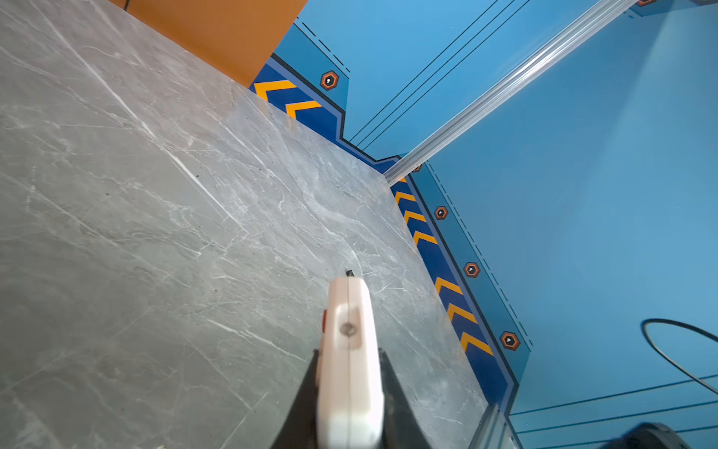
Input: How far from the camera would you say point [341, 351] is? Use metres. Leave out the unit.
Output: 0.068
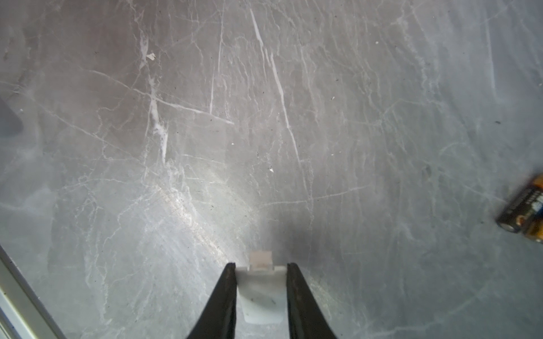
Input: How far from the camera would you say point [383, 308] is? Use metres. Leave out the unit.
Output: 0.132
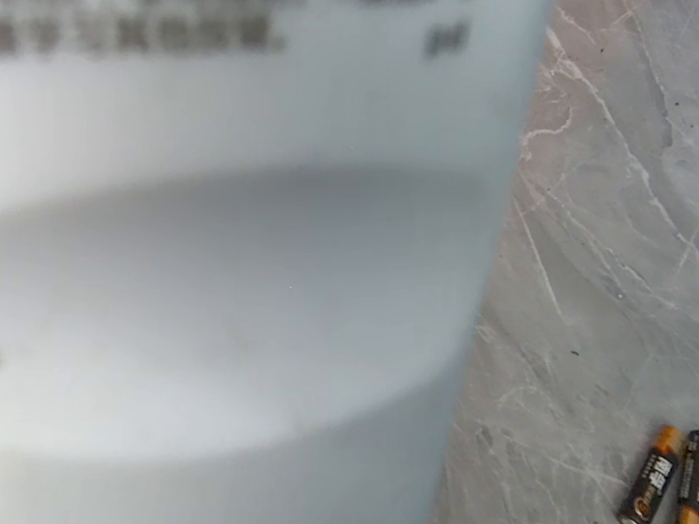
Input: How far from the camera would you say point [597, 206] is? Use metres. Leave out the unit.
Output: 0.336
